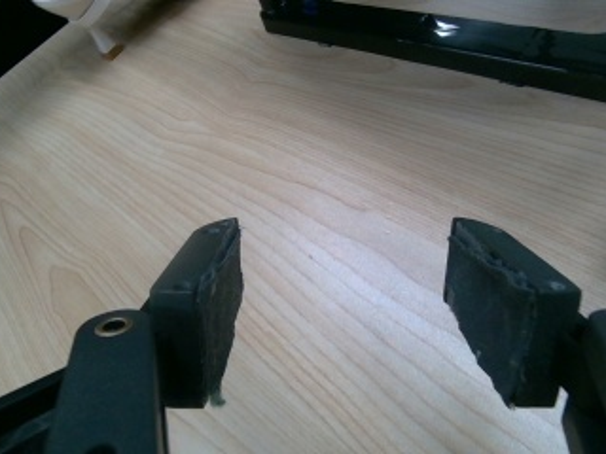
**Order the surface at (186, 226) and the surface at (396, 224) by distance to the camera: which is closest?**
surface at (396, 224)

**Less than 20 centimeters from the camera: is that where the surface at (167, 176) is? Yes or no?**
no

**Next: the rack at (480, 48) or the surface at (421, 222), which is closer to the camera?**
surface at (421, 222)

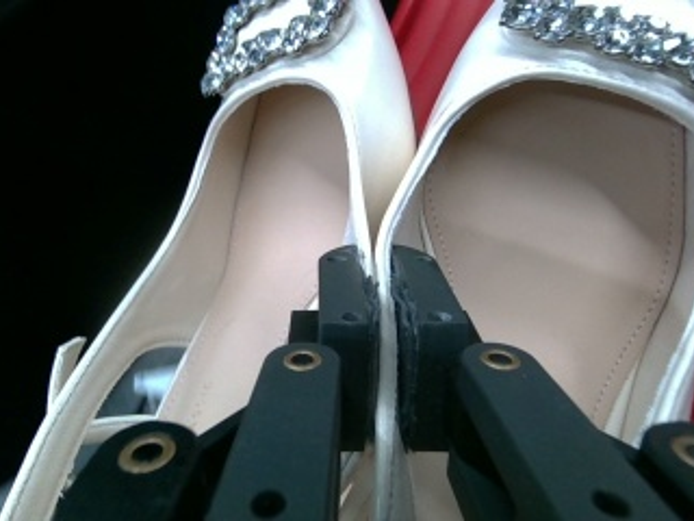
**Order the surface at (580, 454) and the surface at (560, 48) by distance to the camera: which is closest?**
surface at (580, 454)

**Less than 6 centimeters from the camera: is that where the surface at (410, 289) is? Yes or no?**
no

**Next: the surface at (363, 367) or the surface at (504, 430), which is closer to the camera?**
surface at (504, 430)

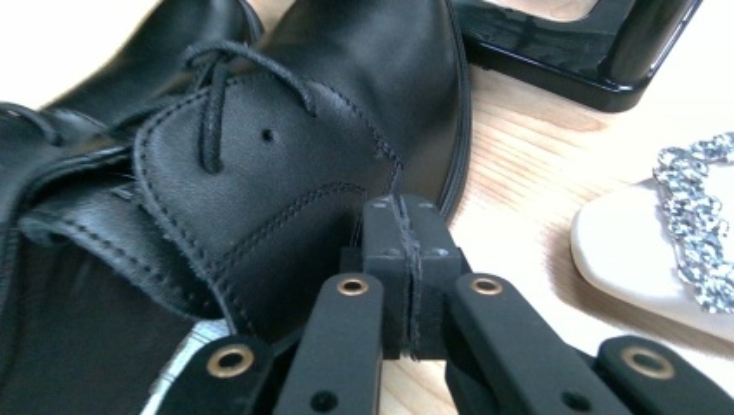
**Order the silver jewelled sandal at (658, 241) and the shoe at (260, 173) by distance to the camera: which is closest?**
shoe

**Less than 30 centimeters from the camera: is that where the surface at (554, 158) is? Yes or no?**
yes

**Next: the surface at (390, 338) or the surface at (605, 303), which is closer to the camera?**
surface at (390, 338)

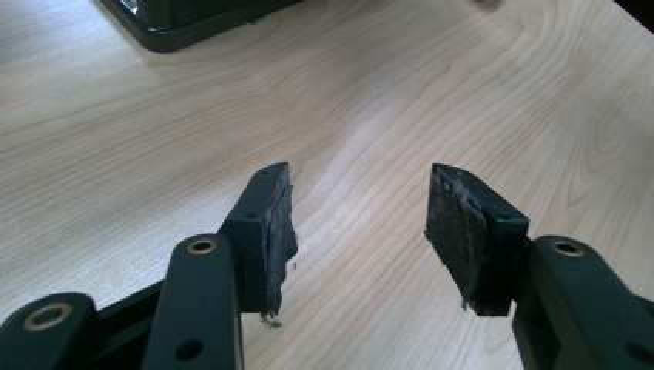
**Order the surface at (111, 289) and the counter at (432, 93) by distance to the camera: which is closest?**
surface at (111, 289)

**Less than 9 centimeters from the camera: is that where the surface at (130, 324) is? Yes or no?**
yes

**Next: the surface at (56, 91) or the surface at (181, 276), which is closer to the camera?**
surface at (181, 276)

